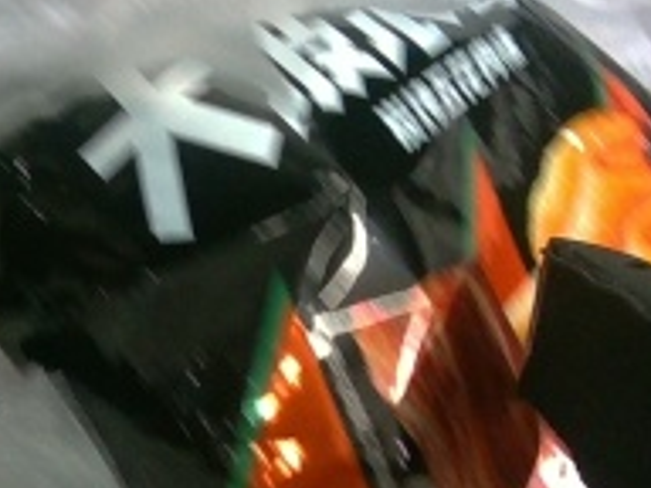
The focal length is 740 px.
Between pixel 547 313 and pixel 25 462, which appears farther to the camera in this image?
pixel 25 462

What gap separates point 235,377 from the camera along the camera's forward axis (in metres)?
0.108

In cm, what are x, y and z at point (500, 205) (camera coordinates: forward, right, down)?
(12.4, 2.7, -0.6)

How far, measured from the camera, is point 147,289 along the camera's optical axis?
0.363 ft

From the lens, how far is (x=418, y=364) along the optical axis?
112mm

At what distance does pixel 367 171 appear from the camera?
0.403 ft

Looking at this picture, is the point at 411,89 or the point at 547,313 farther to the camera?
the point at 411,89

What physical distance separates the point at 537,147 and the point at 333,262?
46mm

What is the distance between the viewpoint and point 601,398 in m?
0.091

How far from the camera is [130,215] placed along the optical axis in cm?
11.3

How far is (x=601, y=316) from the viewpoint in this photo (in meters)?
0.091

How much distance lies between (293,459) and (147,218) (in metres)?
0.043

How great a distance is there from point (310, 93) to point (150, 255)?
0.121 feet

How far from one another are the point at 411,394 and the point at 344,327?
0.015m

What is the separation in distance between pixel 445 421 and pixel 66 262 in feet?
0.193

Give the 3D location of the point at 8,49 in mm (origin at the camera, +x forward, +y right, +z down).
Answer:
(172, -78, -49)

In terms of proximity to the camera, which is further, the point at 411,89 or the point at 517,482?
the point at 411,89

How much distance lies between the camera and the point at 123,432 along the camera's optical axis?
10.7 cm

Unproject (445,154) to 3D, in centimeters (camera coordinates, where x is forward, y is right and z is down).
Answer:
(13.0, 1.9, -1.5)

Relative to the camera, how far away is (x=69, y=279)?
0.104m
